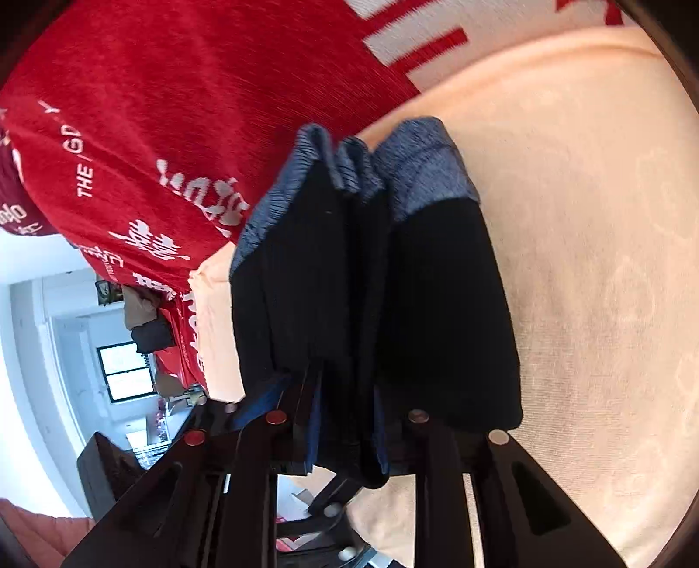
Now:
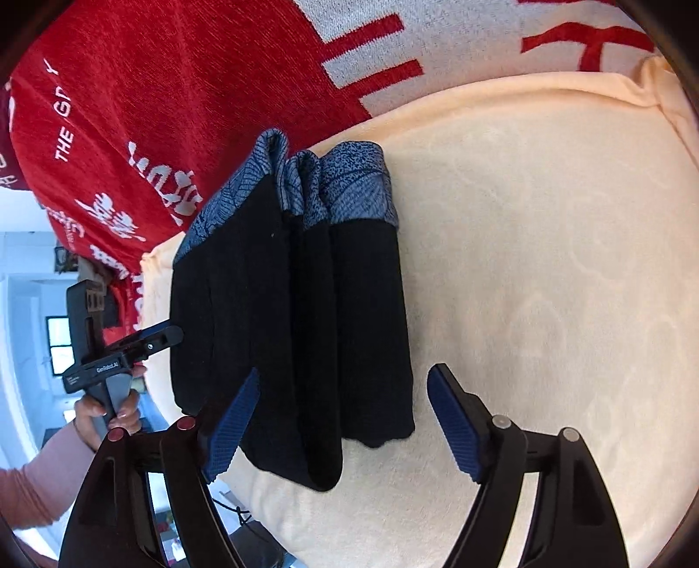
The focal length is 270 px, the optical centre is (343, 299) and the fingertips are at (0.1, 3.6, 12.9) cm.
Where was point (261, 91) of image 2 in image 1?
[300, 80]
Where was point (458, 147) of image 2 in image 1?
[518, 113]
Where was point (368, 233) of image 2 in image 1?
[455, 212]
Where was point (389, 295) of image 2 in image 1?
[482, 276]
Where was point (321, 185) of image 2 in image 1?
[389, 169]
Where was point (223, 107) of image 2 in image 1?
[260, 102]
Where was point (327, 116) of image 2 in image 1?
[374, 97]
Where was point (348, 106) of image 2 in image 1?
[396, 83]
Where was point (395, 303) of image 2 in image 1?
[490, 284]
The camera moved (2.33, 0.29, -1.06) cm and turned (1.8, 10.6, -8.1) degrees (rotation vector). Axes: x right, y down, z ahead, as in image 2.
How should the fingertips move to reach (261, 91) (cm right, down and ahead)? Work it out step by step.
Same point in image 1: (300, 80)
Lens distortion: too large to triangulate
Depth ≈ 13.0 cm
Right of the camera ≈ -5.3 cm
Down from the camera ≈ -13.4 cm
From the fingertips = (right, down, depth) − fingertips = (-5.3, -13.4, 13.0) − (0.1, 3.6, 12.9) = (-5.4, -17.0, 0.1) cm
Between the fingers? no
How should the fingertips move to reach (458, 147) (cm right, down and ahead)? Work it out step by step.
Same point in image 1: (518, 113)
Lens distortion: too large to triangulate
Depth ≈ 12.4 cm
Right of the camera ≈ 6.5 cm
Down from the camera ≈ -8.5 cm
From the fingertips = (right, down, depth) − fingertips = (6.5, -8.5, 12.4) − (0.1, 3.6, 12.9) = (6.4, -12.1, -0.5) cm
Between the fingers? no
